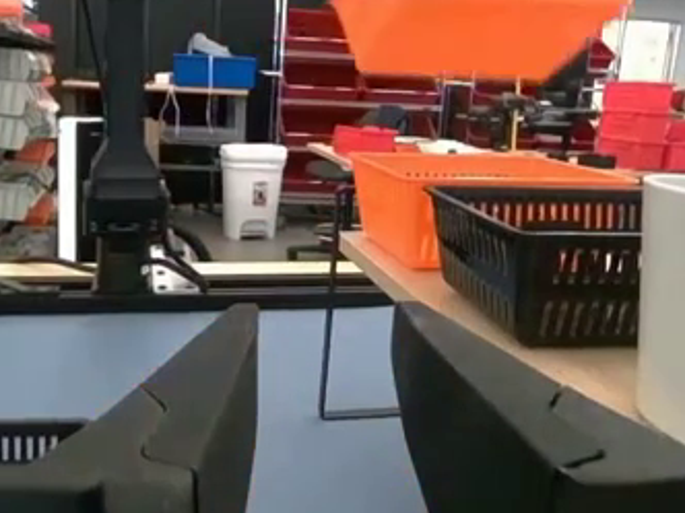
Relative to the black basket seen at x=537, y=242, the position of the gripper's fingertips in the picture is lower.
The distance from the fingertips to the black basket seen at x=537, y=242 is 18.1 centimeters.
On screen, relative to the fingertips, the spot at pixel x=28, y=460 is lower.
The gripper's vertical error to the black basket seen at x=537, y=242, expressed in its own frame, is 4.7 centimeters down.
